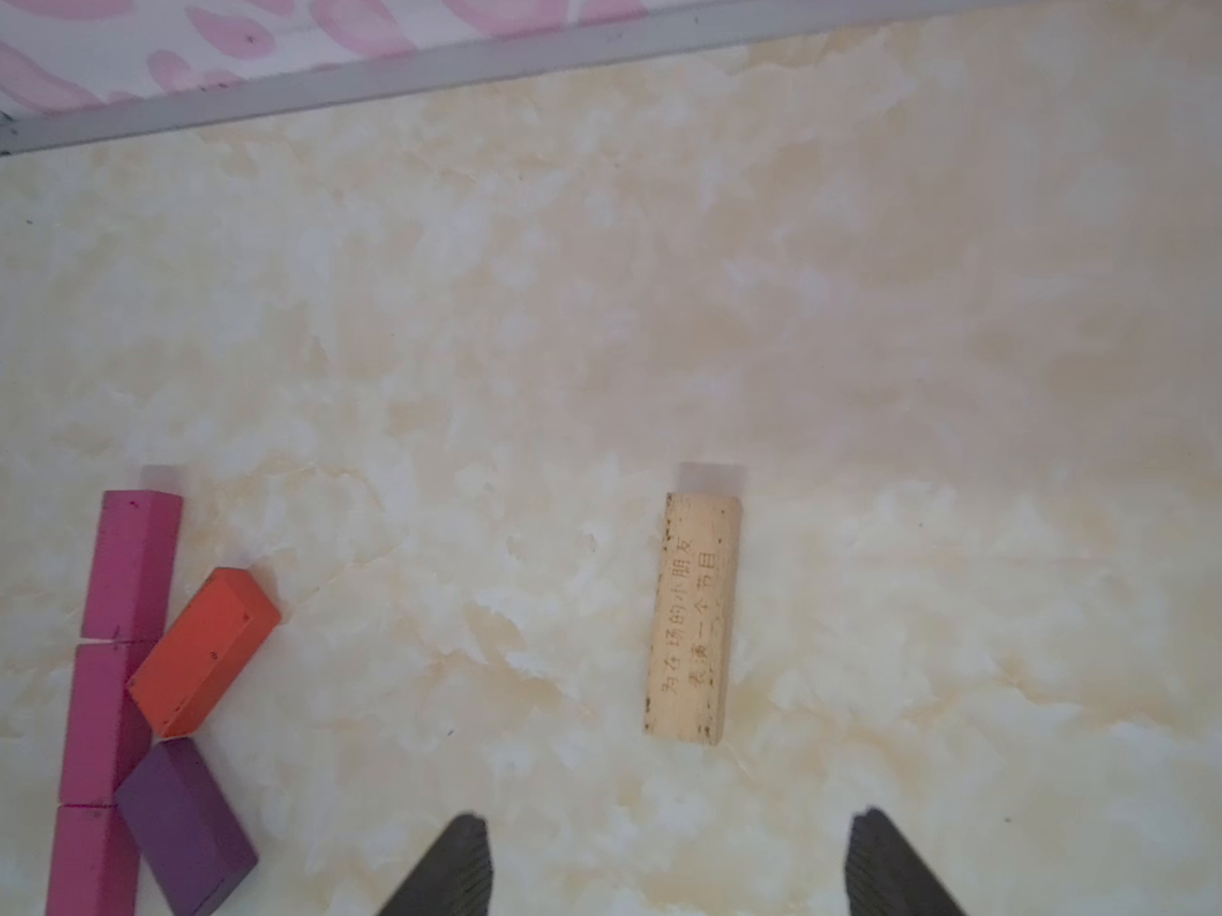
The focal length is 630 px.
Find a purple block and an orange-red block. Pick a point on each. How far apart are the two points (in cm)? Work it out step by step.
Purple block: pixel (187, 832), depth ~ 24.4 cm
Orange-red block: pixel (206, 652), depth ~ 25.4 cm
Difference in the image plane ~ 6.3 cm
Depth difference = 25.4 - 24.4 = 1.0 cm
Straight-line distance = sqrt(difference in the image plane**2 + depth difference**2) = sqrt(6.3**2 + 1.0**2) = 6.4 cm
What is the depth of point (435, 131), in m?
0.286
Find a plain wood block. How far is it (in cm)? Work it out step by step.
Position in the image: (694, 619)
Edges: (655, 614), (730, 621)
Apparent size = sqrt((730 - 655)**2 + (621 - 614)**2) = 75 px
True size ~ 2.5 cm
Distance from the camera = focal length * true size / apparent size = 630 * 2.5 / 75 = 21.0 cm
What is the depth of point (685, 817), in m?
0.213
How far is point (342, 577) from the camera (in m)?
0.261
